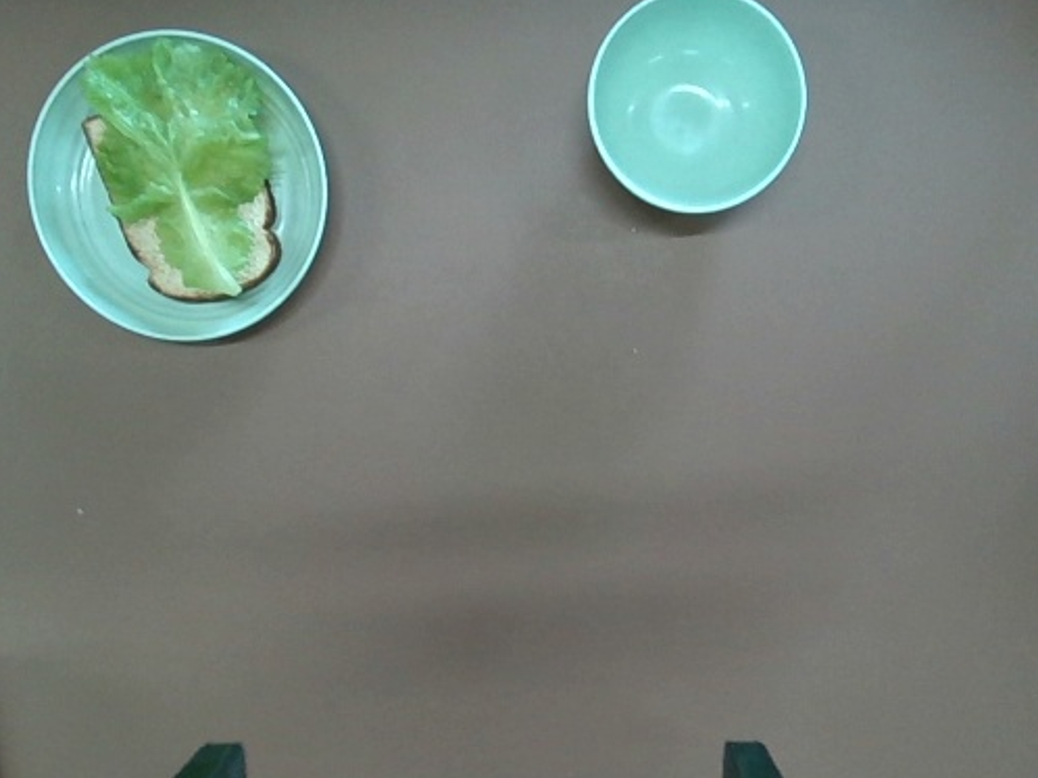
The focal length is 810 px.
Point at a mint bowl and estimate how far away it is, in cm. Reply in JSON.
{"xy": [695, 86], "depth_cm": 53.0}
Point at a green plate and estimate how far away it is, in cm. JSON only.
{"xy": [80, 232], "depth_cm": 54.5}
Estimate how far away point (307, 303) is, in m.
0.564
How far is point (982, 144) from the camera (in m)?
0.545
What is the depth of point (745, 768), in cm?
13.6
